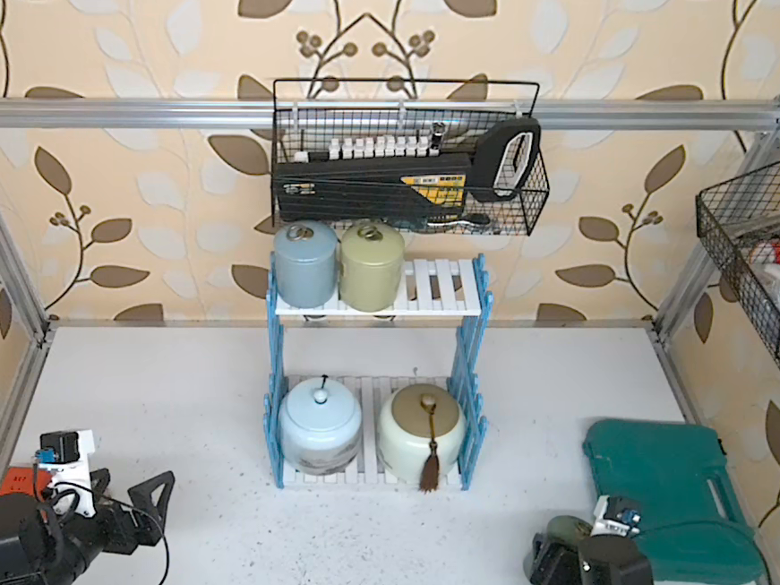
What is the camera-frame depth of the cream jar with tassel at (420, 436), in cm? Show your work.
Actual size ~ 16.1 cm
Edge pixels: (420, 382), (420, 491)
Size in pixels = 491 - 382 = 109 px
Focal length ~ 660 px
Distance from the camera = focal length * actual size / size in pixels = 660 * 16.1 / 109 = 97.5 cm
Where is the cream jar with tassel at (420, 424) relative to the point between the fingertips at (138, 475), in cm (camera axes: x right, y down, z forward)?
36.3, -5.4, 14.5
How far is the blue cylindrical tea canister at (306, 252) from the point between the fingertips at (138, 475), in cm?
33.9
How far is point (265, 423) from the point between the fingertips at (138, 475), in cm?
18.8
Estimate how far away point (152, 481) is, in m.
0.728
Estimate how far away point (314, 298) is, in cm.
87.5
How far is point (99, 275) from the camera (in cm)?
118.5
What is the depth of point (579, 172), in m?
1.022
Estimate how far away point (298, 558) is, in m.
0.941
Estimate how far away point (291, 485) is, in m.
1.007
